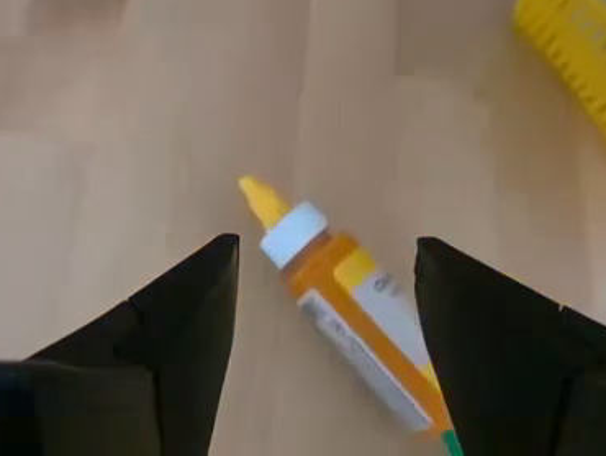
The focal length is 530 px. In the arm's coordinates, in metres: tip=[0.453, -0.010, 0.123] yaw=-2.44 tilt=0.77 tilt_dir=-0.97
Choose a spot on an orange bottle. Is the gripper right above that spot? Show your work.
Orange bottle: at (352, 317)
Going straight down, the gripper lands at: (271, 330)
Offset right in the picture ≈ 0.028 m
Offset up in the picture ≈ 0.002 m
Picture right, in the arm's axes = (cos(yaw), sin(yaw)) = (cos(-2.44), sin(-2.44)) = (-0.764, -0.645)
Picture up, in the arm's axes = (-sin(yaw), cos(yaw)) = (0.645, -0.764)
Move = offset right × picture right + offset up × picture up = 0.028 × (-0.764, -0.645) + 0.002 × (0.645, -0.764) = (-0.020, -0.020) m
Goal = tip + move = (0.453, -0.010) + (-0.020, -0.020) = (0.433, -0.030) m
Length of the move = √((-0.020)² + (-0.020)²) = 0.028 m
Lined up (within 0.02 m)? 0.028 ≥ 0.02, so no
